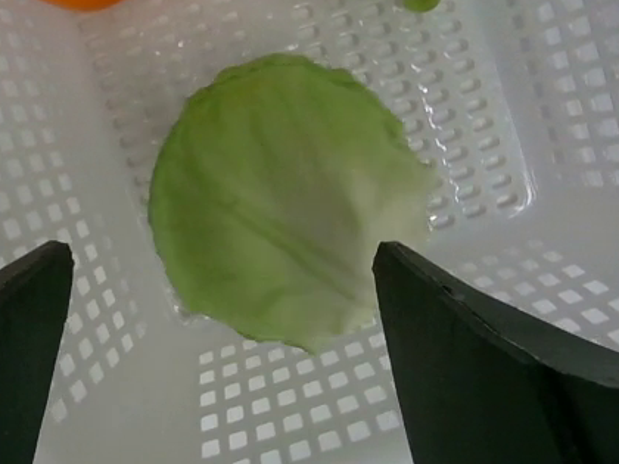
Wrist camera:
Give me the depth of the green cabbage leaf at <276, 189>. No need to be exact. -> In this image, the depth of the green cabbage leaf at <276, 189> is roughly 19 cm.
